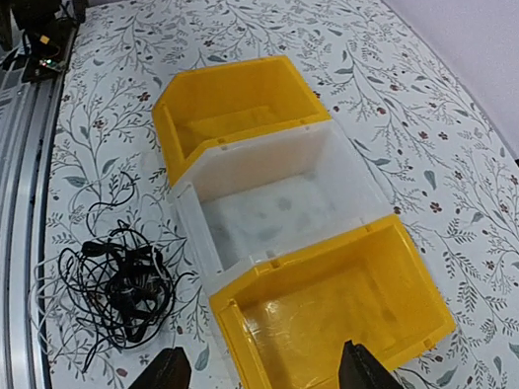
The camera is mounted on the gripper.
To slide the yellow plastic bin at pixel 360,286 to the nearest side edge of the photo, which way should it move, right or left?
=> right
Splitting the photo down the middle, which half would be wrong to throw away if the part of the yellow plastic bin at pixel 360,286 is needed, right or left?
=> right
